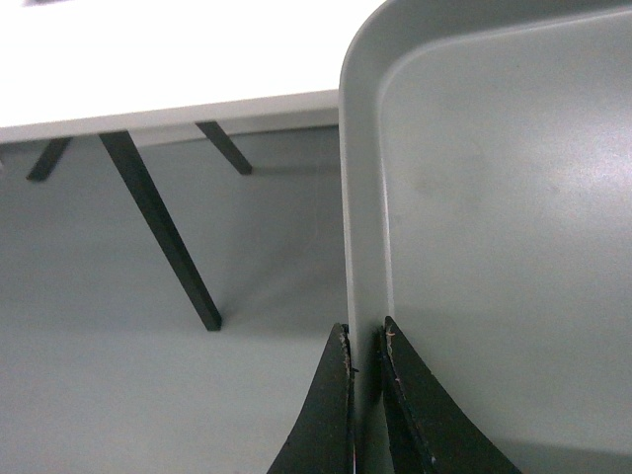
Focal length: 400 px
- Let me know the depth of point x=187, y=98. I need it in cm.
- About 36.6 centimetres
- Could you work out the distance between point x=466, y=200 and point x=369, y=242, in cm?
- About 3.1 centimetres
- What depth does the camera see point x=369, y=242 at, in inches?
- About 4.3 inches
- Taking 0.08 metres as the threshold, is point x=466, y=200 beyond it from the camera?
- Yes
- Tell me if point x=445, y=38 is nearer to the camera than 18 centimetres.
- Yes
